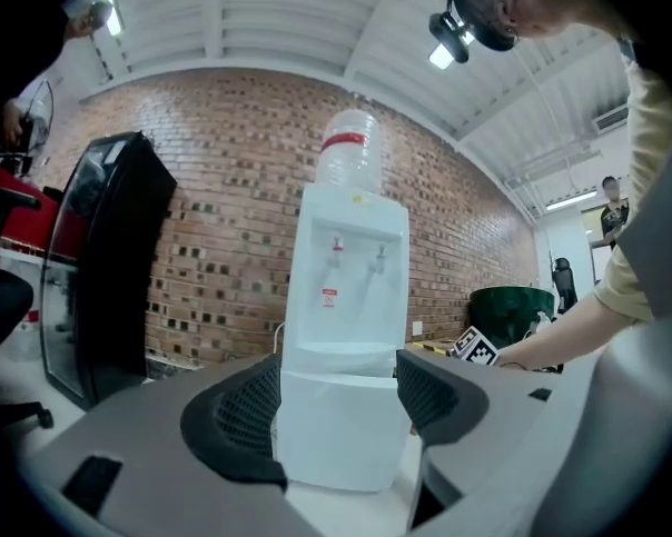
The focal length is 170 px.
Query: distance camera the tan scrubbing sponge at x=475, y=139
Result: This photo doesn't show any tan scrubbing sponge.
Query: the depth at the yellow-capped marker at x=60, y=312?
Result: I don't see any yellow-capped marker in this image.
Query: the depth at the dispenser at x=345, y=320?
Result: I'd say 0.391 m.
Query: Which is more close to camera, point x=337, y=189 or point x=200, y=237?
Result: Pretty sure it's point x=337, y=189.
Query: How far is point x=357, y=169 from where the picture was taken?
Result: Point x=357, y=169 sits about 0.490 m away.
